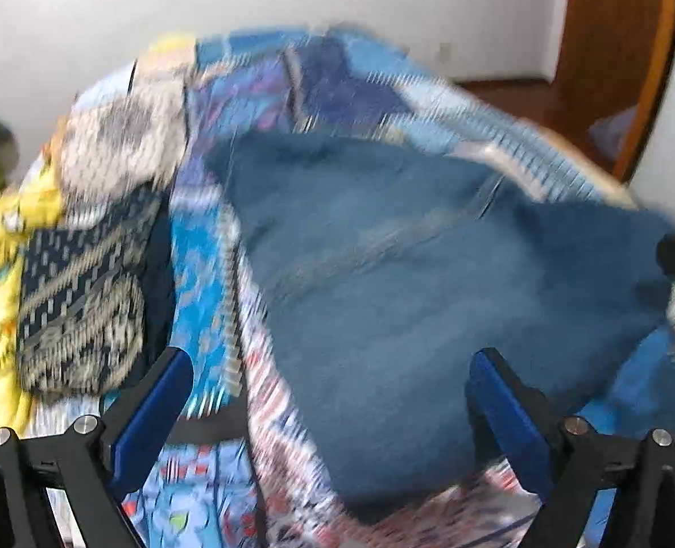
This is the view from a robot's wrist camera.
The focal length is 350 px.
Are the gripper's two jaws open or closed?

Open

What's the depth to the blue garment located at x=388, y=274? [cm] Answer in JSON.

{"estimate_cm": 20.1}

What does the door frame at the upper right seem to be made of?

Brown wood

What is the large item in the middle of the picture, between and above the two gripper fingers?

It is a piece of plain dark blue cloth, which looks like a garment.

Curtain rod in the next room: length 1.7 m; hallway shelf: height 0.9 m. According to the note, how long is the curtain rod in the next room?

The curtain rod is 1.7 m long.

